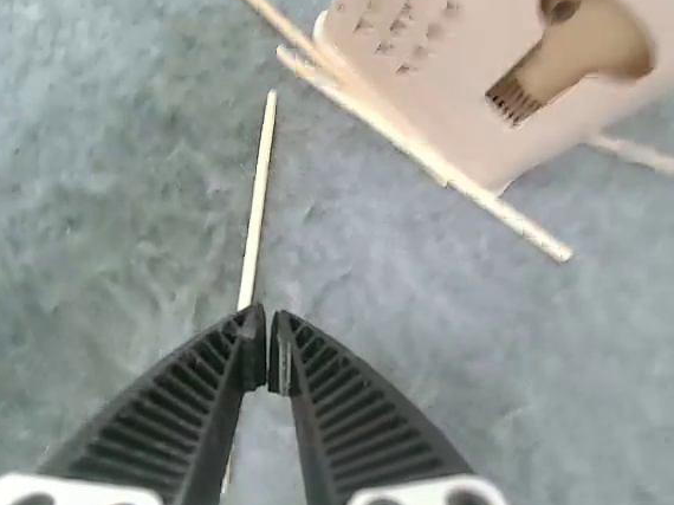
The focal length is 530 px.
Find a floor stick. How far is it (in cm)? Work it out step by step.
Location: (355, 107)
Edges: (277, 53), (569, 258)
Apparent size = √((569 - 277)² + (258 - 53)²) = 357 px
True size ≈ 20.0 cm
Distance from the camera = focal length × true size / apparent size = 530 × 20.0 / 357 = 29.7 cm
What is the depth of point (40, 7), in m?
0.264
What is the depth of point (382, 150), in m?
0.292
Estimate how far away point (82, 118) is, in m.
0.253
